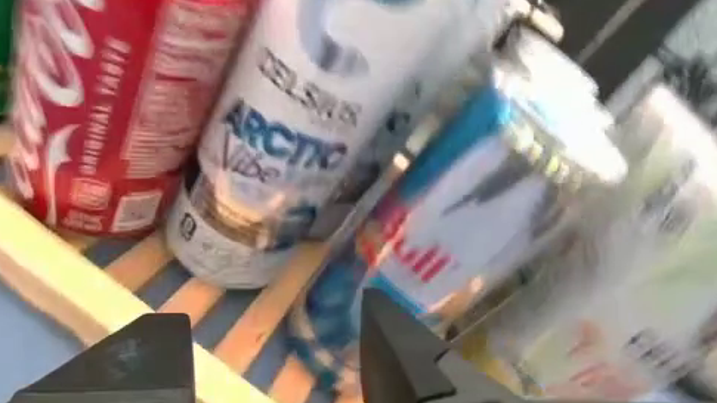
Estimate the real-world distance between the spot at pixel x=382, y=312 and the spot at pixel x=388, y=266. Report lengths in millimeters. Number only. -> 76
Need the closer of the spot at pixel x=382, y=312 and the spot at pixel x=170, y=34 to the camera. -> spot at pixel x=382, y=312
what is distance of the spot at pixel x=179, y=45 to the camera
Report lengths in millimeters. Number only. -> 142
distance camera the spot at pixel x=336, y=5
Report lengths in millimeters. Number only. -> 129
Depth to the spot at pixel x=203, y=194, please. Report lengths in millimeters. Number only. -> 171
Would you say the spot at pixel x=388, y=266 lies more than 400 millimeters from where the camera is? Write 1 for yes and 0 for no. -> 0
Distance from the spot at pixel x=336, y=5 to the spot at pixel x=179, y=45? Report lengths in millimeters. Number only. -> 50
